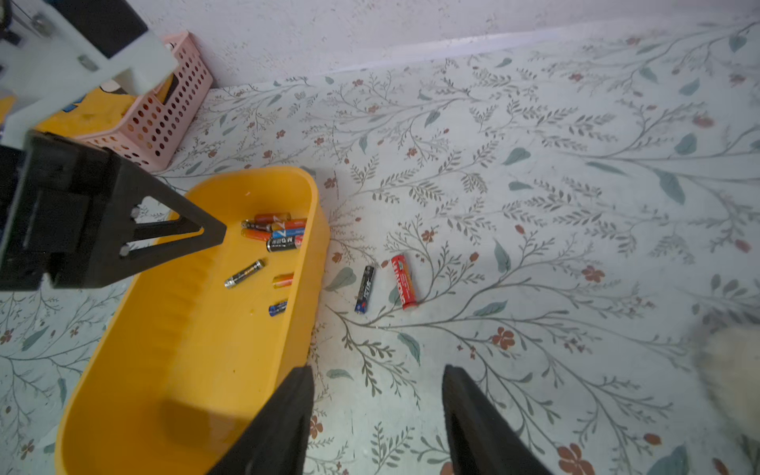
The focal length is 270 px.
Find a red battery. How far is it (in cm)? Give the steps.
Pixel: (403, 280)
Endpoints: (398, 255), (410, 307)
Size in the image = sqrt((410 - 398)^2 + (307 - 255)^2) = 53 px
Physical size ≈ 4.6 cm
Distance = focal length * physical size / size in the image = 270 * 4.6 / 53 = 23.4 cm
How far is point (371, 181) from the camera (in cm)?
32.3
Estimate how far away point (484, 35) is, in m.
0.415
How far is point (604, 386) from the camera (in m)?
0.183
